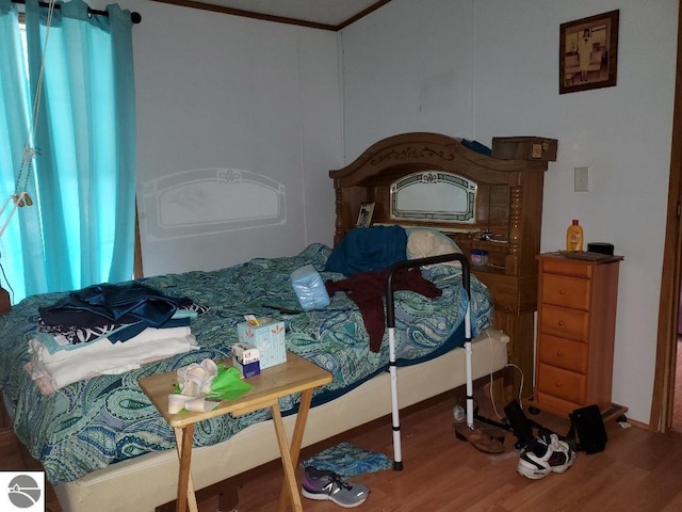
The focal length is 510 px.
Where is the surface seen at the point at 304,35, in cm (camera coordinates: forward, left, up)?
(410, 29, 176)

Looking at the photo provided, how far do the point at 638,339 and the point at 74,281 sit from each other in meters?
3.26

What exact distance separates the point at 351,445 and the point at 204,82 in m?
2.66

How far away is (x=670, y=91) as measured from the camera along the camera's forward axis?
2.40 metres

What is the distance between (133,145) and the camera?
3.32 metres

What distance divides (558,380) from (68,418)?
2.29m

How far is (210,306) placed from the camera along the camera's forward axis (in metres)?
2.57

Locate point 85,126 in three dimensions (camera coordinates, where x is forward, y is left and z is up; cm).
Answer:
(315, 157, 80)

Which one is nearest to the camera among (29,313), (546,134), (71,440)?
(71,440)

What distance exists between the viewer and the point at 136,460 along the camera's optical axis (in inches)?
67.5

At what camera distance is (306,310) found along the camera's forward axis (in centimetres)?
243

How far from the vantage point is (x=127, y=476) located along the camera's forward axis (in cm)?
167

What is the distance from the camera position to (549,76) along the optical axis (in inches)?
113

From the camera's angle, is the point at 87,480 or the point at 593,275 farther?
the point at 593,275

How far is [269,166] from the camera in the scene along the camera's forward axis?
13.2 ft

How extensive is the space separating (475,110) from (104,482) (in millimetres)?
2822

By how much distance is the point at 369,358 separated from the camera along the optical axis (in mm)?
2283

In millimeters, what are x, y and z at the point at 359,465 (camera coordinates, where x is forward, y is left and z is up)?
(2283, -83, -934)

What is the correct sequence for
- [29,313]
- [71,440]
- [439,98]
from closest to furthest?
[71,440]
[29,313]
[439,98]

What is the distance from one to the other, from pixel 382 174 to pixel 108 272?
2.01m

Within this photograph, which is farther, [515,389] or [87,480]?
[515,389]

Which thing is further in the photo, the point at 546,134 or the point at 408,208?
the point at 408,208

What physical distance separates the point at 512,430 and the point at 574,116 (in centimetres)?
169
